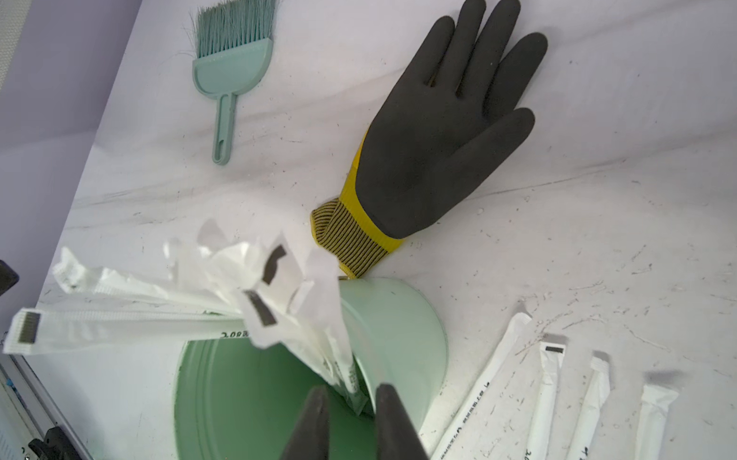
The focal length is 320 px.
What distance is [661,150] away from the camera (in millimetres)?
222

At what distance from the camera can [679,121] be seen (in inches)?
8.66

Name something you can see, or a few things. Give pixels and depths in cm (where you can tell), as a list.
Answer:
- glove [440, 117]: 25.5 cm
- straws [146, 329]
- storage container [411, 338]

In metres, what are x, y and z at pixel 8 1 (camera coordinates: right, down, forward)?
(-0.354, -0.210, 0.284)

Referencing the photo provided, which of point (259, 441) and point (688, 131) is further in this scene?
point (688, 131)

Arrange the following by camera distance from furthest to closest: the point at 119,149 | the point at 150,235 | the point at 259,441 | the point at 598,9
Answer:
the point at 119,149 → the point at 150,235 → the point at 598,9 → the point at 259,441

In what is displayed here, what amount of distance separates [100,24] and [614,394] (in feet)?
2.339

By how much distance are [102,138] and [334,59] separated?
39.7 centimetres

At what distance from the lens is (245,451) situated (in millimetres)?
164

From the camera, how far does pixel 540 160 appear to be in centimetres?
24.6

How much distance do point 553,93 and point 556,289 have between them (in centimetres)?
13.6

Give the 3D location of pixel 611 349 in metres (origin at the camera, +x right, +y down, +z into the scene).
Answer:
(0.157, 0.072, 0.220)

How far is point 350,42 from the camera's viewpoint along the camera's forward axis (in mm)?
317

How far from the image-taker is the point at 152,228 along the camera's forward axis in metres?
0.393

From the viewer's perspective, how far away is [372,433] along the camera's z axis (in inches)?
8.32

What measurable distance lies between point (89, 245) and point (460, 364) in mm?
516

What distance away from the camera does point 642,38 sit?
232 mm
